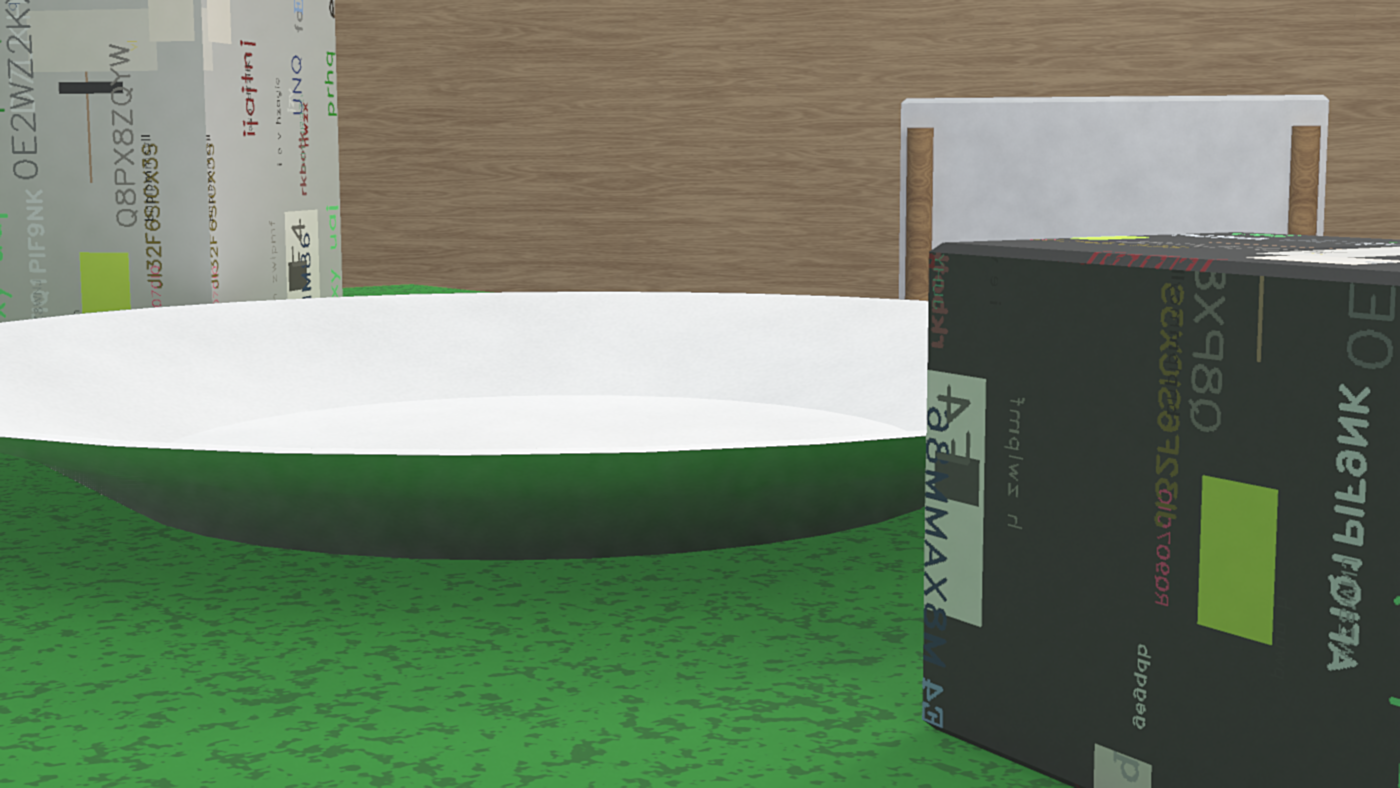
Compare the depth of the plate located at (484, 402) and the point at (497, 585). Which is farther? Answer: the plate located at (484, 402)
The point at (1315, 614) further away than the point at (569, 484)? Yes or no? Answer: no
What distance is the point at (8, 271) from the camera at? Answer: ~36.9 cm
